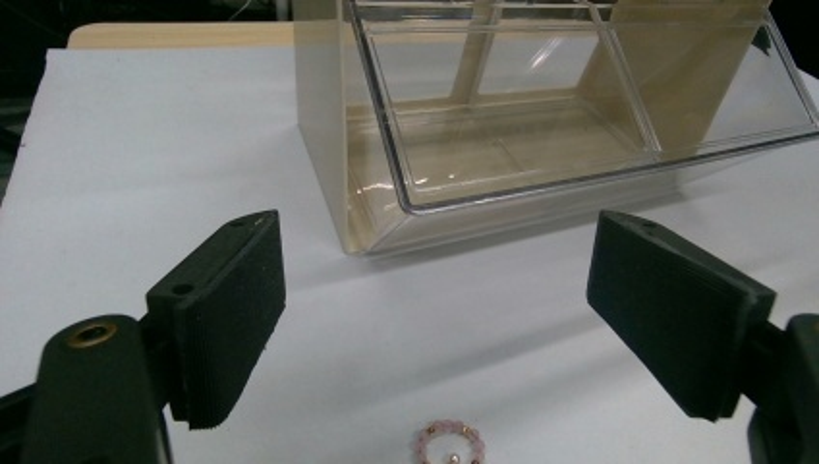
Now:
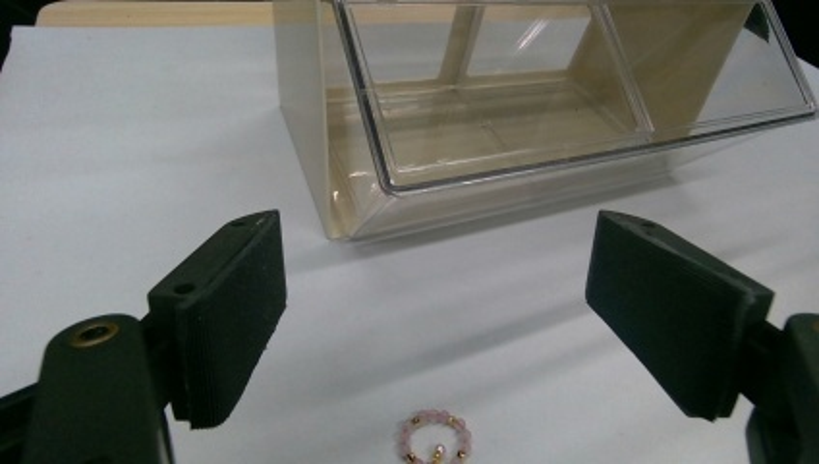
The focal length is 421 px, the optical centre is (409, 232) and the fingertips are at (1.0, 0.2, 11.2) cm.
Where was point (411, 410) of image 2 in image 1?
[427, 420]
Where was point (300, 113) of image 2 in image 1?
[318, 130]
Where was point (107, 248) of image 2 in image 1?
[135, 261]
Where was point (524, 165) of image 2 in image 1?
[536, 184]
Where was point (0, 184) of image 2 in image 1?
[38, 199]
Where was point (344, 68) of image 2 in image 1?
[364, 87]
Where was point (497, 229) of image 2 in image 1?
[509, 244]
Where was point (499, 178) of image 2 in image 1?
[512, 197]
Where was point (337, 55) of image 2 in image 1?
[357, 74]
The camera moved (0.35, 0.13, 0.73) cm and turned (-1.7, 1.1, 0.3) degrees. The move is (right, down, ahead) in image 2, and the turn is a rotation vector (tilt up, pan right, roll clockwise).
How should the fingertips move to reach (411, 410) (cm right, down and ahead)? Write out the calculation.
Match in image 1: (427, 420)
Lens distortion: small
Without the rotation = (427, 420) rotated by (1.7, -1.1, -0.3) degrees = (420, 405)
Parallax in x = 420 - 411 = 9 px, too small to triangulate
Depth: about 17.6 cm
Right of the camera = (x - centre x) * depth / focal length = (411 - 409) * 17.6 / 421 = 0.1 cm
Down from the camera = (y - centre y) * depth / focal length = (410 - 232) * 17.6 / 421 = 7.4 cm
Offset = (right, down, depth) - fingertips = (0.1, 7.4, 17.6) - (1.0, 0.2, 11.2) = (-0.9, 7.2, 6.4) cm
Between the fingers? no
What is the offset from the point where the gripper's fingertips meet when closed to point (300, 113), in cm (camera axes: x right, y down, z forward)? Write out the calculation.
Match in image 1: (318, 130)
Lens distortion: small
Without the rotation = (318, 130) rotated by (1.7, -1.1, -0.3) degrees = (308, 117)
Parallax in x = 308 - 300 = 8 px, too small to triangulate
Depth: about 22.8 cm
Right of the camera = (x - centre x) * depth / focal length = (300 - 409) * 22.8 / 421 = -5.9 cm
Down from the camera = (y - centre y) * depth / focal length = (113 - 232) * 22.8 / 421 = -6.4 cm
Offset = (right, down, depth) - fingertips = (-5.9, -6.4, 22.8) - (1.0, 0.2, 11.2) = (-6.9, -6.6, 11.6) cm
Between the fingers? no
